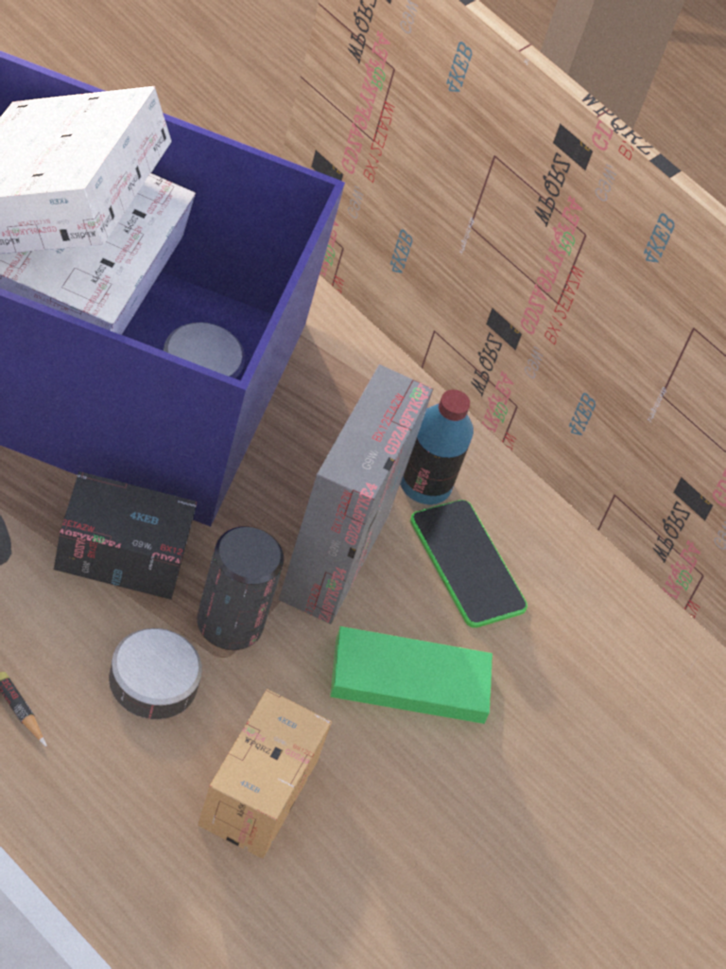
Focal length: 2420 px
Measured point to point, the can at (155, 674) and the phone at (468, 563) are thirty-seven centimetres apart.
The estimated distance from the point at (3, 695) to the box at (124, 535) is nineteen centimetres.
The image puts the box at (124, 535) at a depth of two hundred thirty-one centimetres.
